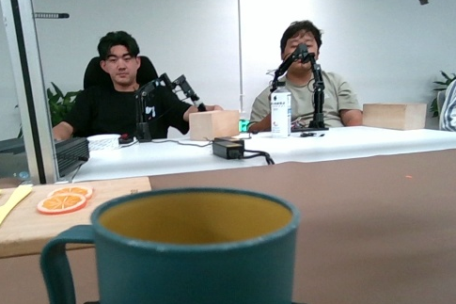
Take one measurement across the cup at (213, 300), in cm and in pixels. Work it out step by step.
Physical size ≈ 6.8 cm
Opposite edges: (100, 300), (290, 300)
Size in pixels = 290 − 100 = 190 px
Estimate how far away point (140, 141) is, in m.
1.252
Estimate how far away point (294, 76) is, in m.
1.814
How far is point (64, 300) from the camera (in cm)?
15.5
